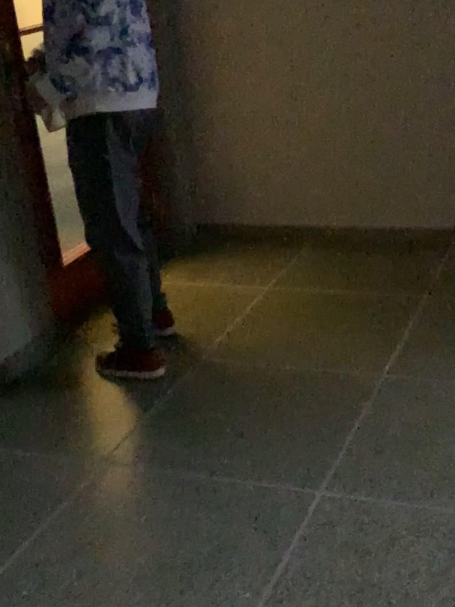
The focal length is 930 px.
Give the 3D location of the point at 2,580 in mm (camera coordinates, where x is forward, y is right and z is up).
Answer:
(2236, -544, -671)

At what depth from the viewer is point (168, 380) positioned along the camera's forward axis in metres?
3.20

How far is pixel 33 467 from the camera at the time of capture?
274 centimetres

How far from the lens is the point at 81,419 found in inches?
118

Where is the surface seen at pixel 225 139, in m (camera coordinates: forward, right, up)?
(4.54, -0.01, 0.78)

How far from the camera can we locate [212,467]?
264 centimetres

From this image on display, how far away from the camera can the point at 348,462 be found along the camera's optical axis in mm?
2593

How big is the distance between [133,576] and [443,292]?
2008 millimetres

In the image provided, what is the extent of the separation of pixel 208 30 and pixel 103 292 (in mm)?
1370

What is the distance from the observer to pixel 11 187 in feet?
11.1

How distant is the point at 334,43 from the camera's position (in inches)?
164

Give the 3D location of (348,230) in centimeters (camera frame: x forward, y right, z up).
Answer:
(445, 57, 34)

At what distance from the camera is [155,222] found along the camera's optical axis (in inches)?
160

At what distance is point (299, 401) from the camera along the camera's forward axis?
9.73 feet

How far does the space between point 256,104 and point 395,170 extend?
0.72 metres
